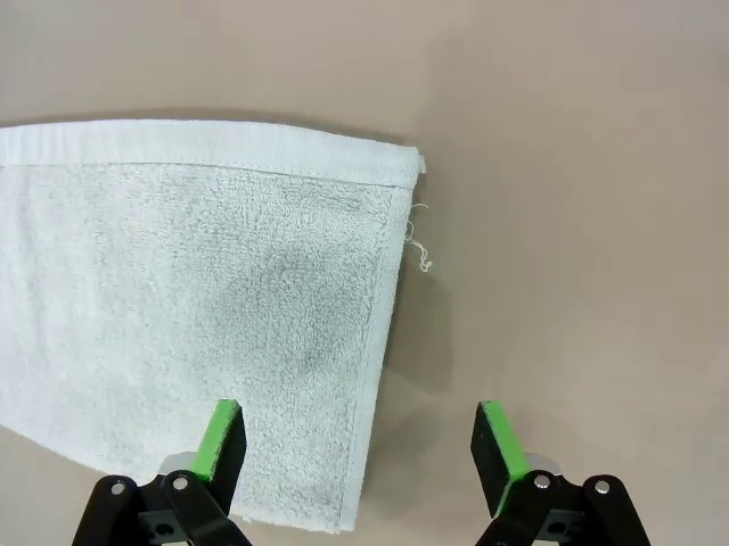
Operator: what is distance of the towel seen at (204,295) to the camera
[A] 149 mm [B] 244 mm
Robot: A
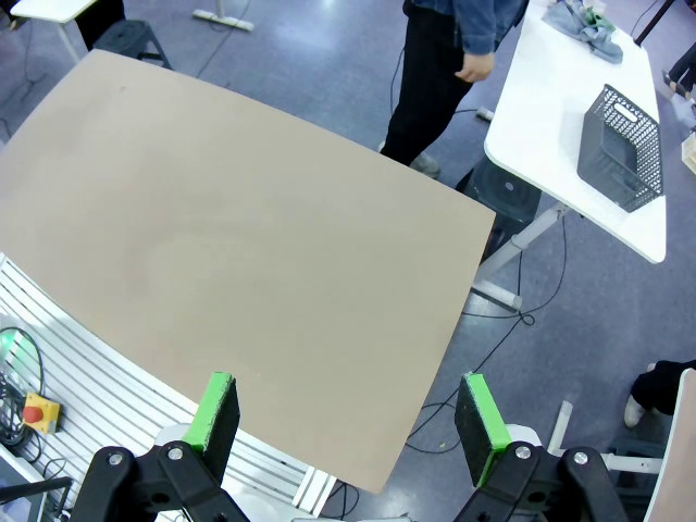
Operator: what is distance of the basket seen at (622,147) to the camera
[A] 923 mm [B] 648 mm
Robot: A
